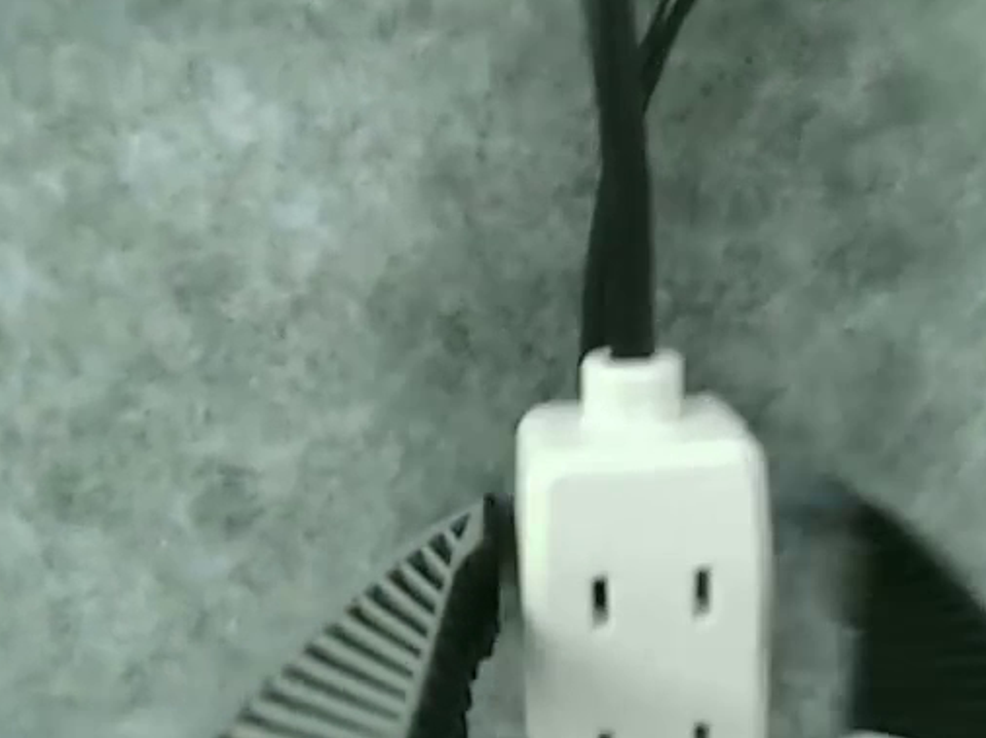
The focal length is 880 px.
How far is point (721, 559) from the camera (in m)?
0.100
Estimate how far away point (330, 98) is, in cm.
10.4
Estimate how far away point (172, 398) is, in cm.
11.1
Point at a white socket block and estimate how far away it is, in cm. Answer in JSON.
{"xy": [642, 509], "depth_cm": 9.9}
